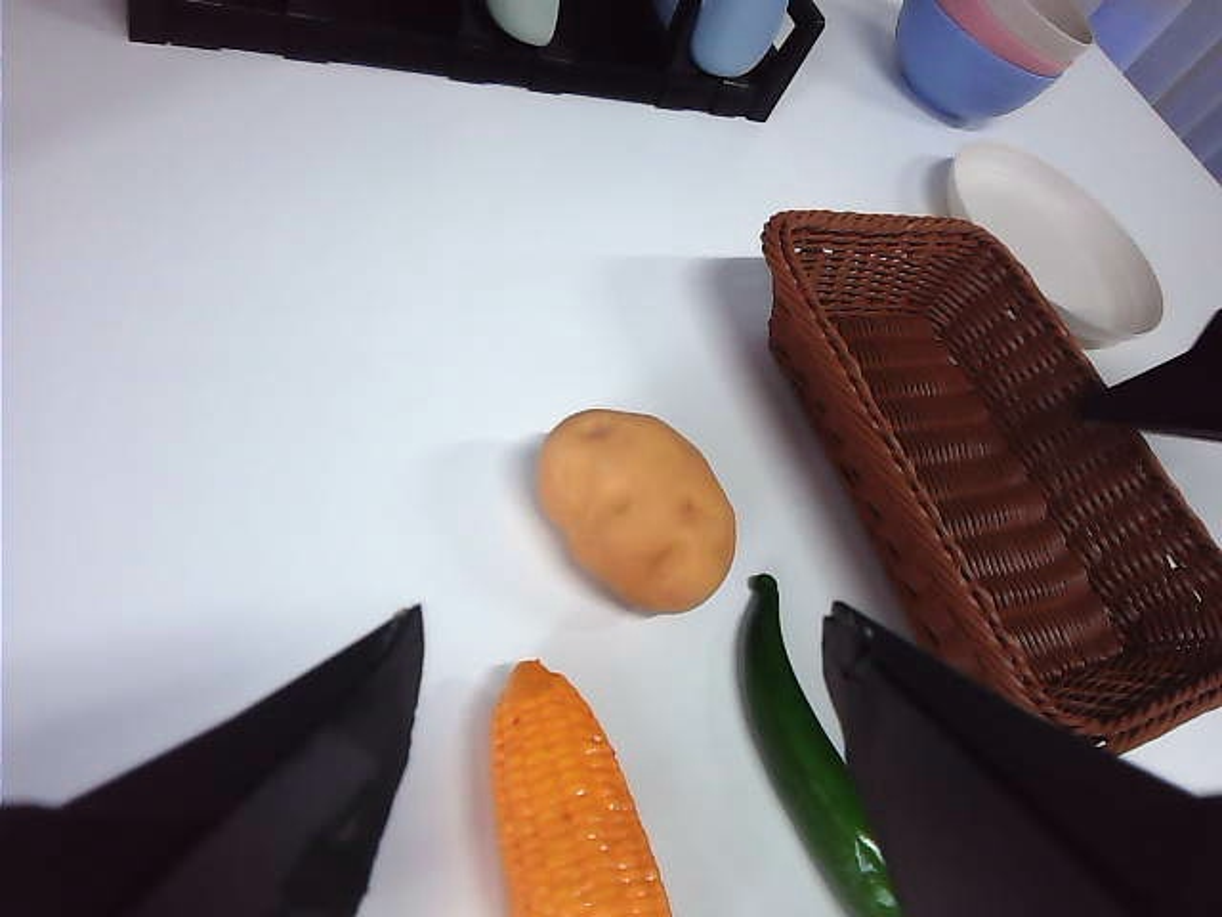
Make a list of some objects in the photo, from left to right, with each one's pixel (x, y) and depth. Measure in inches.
1. orange corn cob: [573, 841]; 10.2 in
2. brown potato: [636, 505]; 12.7 in
3. green cucumber: [814, 784]; 12.8 in
4. blue bowl: [953, 73]; 28.2 in
5. brown wicker basket: [1047, 554]; 18.1 in
6. white oval plate: [1102, 285]; 27.7 in

